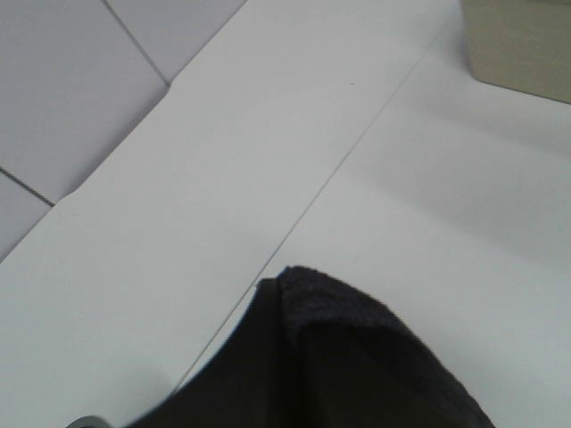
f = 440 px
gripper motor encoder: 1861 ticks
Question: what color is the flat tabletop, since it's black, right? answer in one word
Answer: white

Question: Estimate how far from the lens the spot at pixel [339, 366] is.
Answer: Depth: 7.6 cm.

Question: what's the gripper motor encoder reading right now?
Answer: 1861 ticks

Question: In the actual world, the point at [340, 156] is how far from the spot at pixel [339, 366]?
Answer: Looks like 71.7 cm.

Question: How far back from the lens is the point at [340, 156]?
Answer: Looks like 78.1 cm.

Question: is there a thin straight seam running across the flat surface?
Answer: yes, there's a thin seam

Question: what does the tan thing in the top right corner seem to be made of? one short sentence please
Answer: it looks like it's made of cardboard.

